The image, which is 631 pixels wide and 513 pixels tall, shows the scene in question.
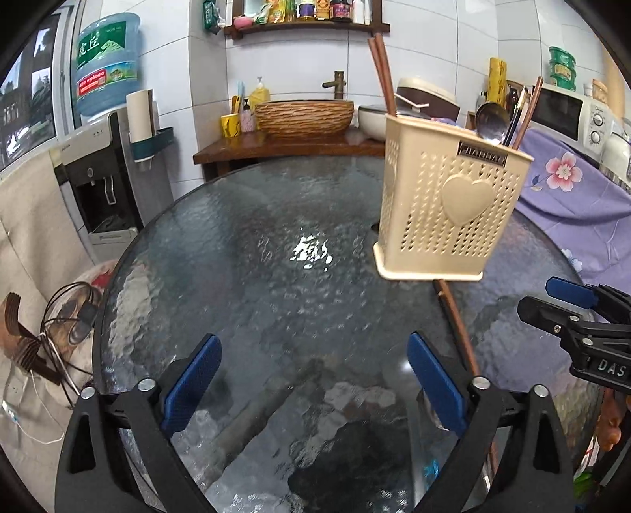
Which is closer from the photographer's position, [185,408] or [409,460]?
[185,408]

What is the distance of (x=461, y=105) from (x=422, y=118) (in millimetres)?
610

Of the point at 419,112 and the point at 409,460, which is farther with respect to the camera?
the point at 419,112

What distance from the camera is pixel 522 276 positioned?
0.247 m

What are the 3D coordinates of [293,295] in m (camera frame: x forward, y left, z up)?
(0.233, 0.021, -0.029)

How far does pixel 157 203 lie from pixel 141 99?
42.9 cm

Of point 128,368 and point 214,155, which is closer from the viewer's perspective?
point 128,368

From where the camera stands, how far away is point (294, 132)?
2.444 feet

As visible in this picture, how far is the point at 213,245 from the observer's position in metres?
0.297

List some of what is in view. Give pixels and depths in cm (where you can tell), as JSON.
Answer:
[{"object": "cream perforated utensil holder", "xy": [445, 205], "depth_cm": 18.3}, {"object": "water dispenser", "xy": [103, 166]}, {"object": "metal spoon", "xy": [491, 120], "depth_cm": 16.5}, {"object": "spoon bowl", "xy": [427, 406]}, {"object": "woven basin", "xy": [303, 117], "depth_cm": 69.0}, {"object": "round glass table", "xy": [245, 276]}]

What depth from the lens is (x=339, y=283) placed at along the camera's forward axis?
0.245 metres

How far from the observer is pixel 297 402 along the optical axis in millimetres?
154

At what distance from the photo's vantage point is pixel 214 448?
0.121 metres

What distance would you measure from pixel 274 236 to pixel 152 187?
2.424 ft

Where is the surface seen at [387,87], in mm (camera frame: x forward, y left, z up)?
(169, -66, 161)

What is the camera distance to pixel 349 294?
0.233m

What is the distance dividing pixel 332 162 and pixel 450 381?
573mm

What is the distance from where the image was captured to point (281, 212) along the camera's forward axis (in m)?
0.360
